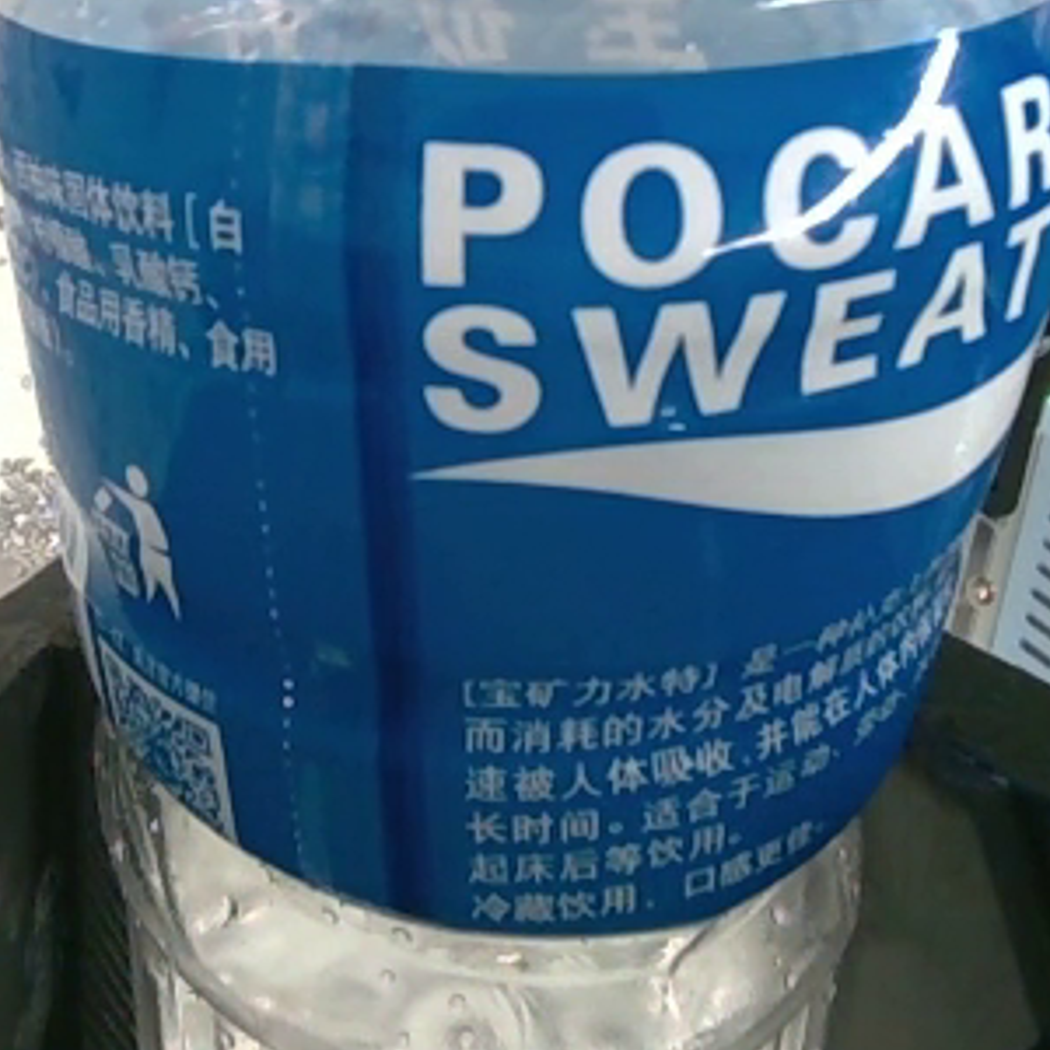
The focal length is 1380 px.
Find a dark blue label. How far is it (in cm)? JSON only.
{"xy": [523, 432], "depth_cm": 6.4}
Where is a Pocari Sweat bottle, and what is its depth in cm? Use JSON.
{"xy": [540, 99], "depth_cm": 5.9}
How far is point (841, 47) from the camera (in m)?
0.062
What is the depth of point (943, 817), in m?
0.078
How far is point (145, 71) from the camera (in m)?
0.063
